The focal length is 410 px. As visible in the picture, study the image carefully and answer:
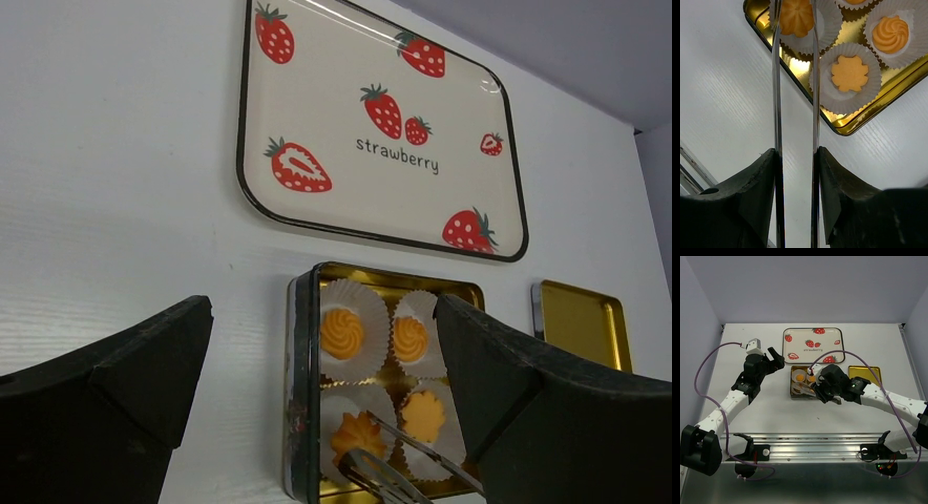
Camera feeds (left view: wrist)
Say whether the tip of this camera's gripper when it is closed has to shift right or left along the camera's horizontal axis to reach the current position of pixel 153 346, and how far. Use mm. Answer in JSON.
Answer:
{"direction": "left", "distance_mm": 42}

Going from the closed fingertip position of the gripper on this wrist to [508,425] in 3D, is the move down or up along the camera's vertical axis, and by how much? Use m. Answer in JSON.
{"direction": "down", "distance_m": 0.020}

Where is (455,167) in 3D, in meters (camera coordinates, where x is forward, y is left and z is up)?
(0.474, -0.134, 0.104)

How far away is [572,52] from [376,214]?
0.439 meters

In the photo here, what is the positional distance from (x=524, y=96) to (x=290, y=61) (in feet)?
1.223

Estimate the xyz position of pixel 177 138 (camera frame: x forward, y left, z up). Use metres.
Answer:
(0.322, 0.128, 0.094)

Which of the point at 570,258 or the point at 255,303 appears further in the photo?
the point at 570,258

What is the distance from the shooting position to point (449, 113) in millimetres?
491

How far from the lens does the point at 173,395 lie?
0.382 feet

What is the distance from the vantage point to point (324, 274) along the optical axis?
1.042ft

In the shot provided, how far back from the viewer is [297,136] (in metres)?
0.376

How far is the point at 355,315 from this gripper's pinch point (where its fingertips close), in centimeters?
20.4

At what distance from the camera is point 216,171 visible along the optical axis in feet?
1.091

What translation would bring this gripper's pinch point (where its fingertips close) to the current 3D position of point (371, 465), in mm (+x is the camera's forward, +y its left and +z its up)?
(125, -27, -123)

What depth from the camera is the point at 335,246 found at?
14.61 inches

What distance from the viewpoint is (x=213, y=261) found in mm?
314

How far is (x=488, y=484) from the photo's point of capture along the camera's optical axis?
0.100 meters

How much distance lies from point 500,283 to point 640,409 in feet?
1.453

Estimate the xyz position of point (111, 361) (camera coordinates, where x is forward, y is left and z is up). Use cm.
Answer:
(8.6, 4.8, -2.2)

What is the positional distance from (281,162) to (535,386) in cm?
31.8

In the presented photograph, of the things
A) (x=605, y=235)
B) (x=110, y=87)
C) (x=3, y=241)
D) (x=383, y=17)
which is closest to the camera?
(x=3, y=241)

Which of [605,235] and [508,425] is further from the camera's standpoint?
[605,235]

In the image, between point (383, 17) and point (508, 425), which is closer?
point (508, 425)

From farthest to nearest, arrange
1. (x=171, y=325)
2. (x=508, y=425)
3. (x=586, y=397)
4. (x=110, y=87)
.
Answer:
(x=110, y=87) → (x=171, y=325) → (x=508, y=425) → (x=586, y=397)

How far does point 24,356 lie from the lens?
244 millimetres

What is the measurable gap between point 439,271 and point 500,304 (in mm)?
92

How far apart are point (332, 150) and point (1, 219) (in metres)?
0.259
